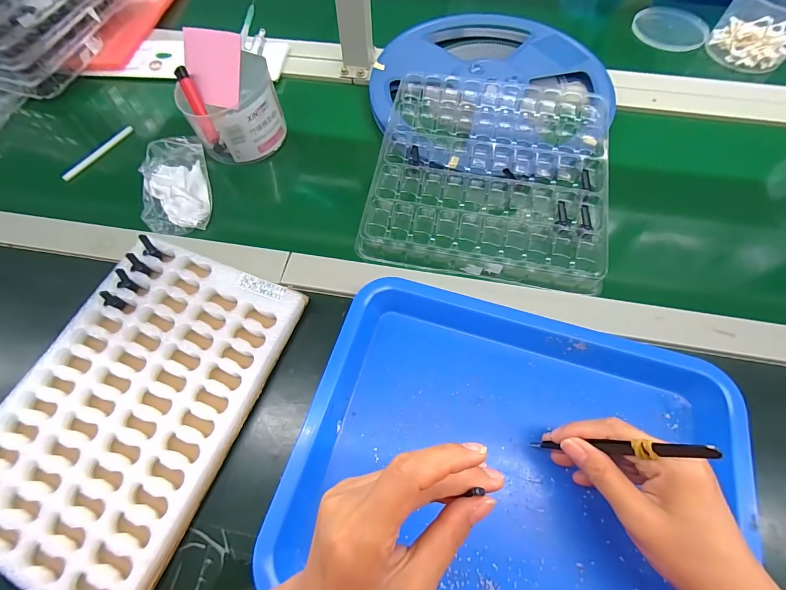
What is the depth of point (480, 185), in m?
0.407
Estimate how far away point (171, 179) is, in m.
0.422
